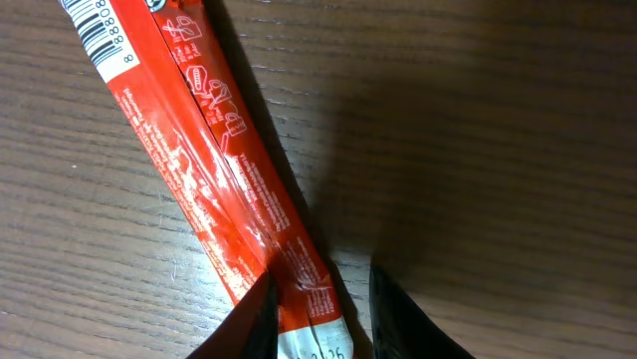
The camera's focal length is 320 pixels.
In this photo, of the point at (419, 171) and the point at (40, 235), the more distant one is the point at (40, 235).
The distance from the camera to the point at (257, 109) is 85 mm.
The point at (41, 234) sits 105 mm from the camera.
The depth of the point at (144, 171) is 95 mm.
